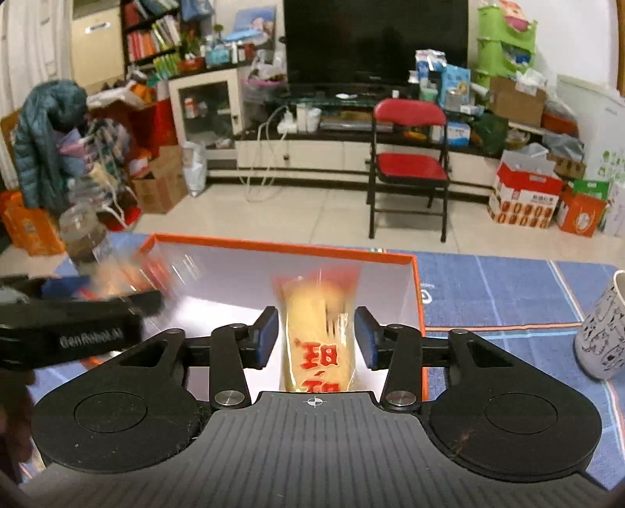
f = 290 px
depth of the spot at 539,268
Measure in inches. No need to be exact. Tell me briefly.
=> The camera is separated from the spot at 539,268 by 15 inches.
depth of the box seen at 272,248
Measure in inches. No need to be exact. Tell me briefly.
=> The camera is separated from the box seen at 272,248 by 11 inches.
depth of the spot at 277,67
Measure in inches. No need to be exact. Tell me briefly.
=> The camera is separated from the spot at 277,67 by 56 inches.
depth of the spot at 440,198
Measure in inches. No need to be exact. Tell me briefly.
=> The camera is separated from the spot at 440,198 by 54 inches.
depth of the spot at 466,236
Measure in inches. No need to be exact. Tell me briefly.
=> The camera is separated from the spot at 466,236 by 45 inches.
